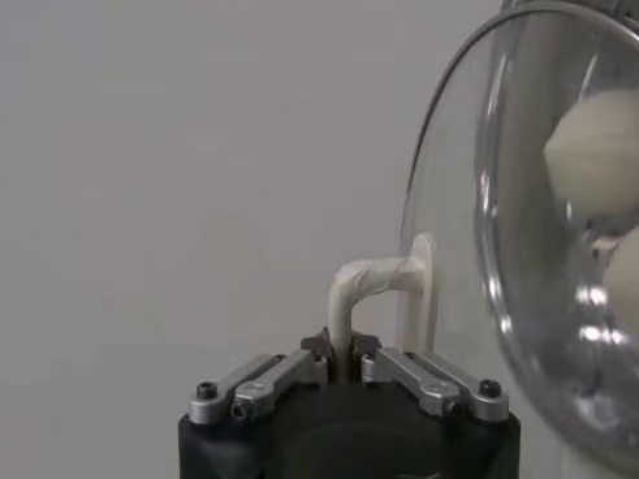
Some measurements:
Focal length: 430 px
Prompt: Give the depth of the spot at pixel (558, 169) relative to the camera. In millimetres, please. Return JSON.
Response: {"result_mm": 272}

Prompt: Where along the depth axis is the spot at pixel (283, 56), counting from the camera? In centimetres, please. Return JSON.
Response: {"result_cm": 51.9}

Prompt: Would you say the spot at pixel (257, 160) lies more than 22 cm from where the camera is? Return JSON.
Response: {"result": true}

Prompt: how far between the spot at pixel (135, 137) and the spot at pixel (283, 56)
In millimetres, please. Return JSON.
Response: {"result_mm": 204}

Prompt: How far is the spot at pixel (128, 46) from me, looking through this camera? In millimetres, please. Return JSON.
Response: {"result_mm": 508}

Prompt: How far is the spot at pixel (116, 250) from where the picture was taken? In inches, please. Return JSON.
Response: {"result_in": 20.6}

